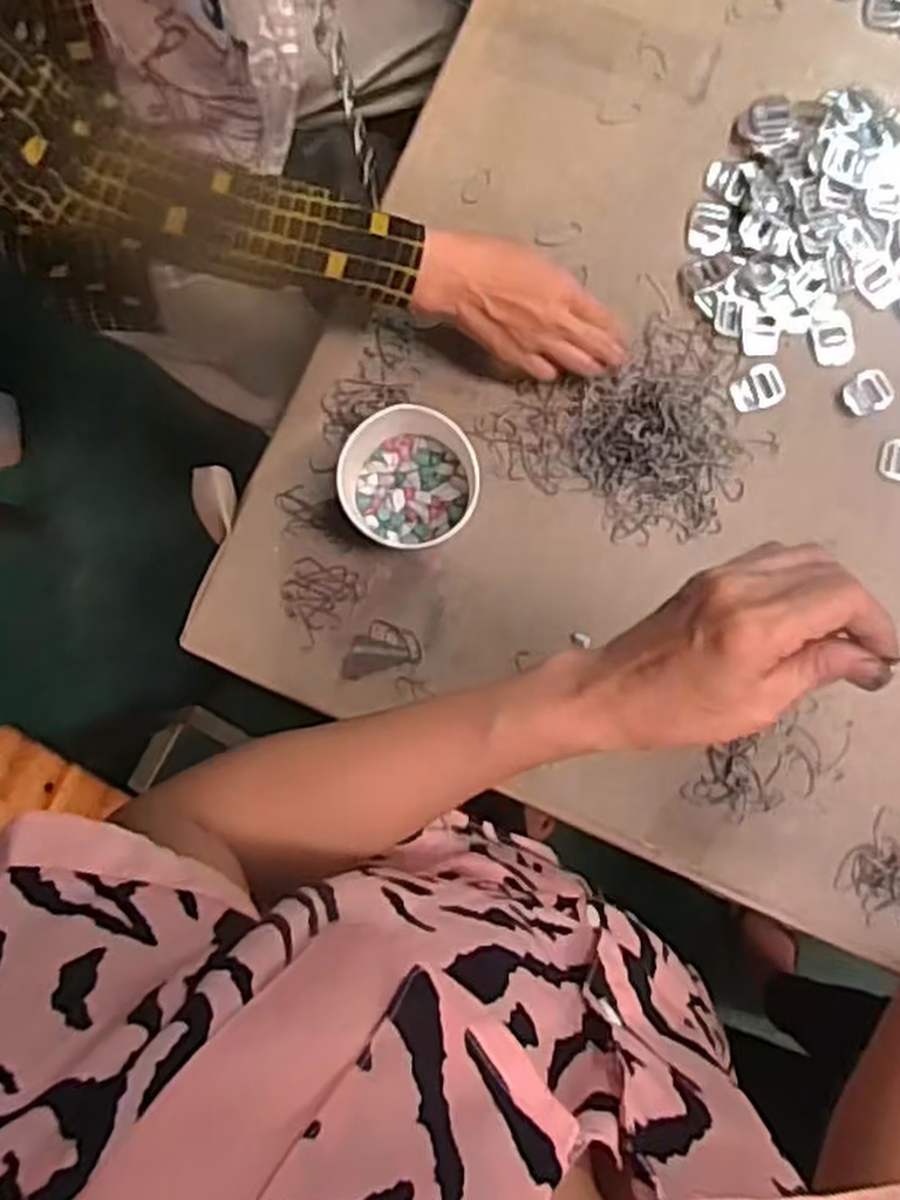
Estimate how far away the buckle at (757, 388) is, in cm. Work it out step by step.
Edge pixels: (731, 399), (782, 378)
Real size: about 4.1 cm
Size in pixels = sqrt((782 - 731)^2 + (399 - 378)^2) = 55 px
Focal length: about 920 px
Distance = focal length * real size / size in pixels = 920 * 4.1 / 55 = 68.6 cm
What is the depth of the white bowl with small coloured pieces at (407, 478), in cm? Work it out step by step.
Edge pixels: (409, 404), (409, 551)
Real size: about 10.5 cm
Size in pixels = 551 - 404 = 147 px
Distance = focal length * real size / size in pixels = 920 * 10.5 / 147 = 65.7 cm
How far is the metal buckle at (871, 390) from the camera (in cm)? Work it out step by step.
Edge pixels: (840, 394), (894, 394)
Real size: about 4.0 cm
Size in pixels = 894 - 840 = 54 px
Distance = focal length * real size / size in pixels = 920 * 4.0 / 54 = 68.1 cm
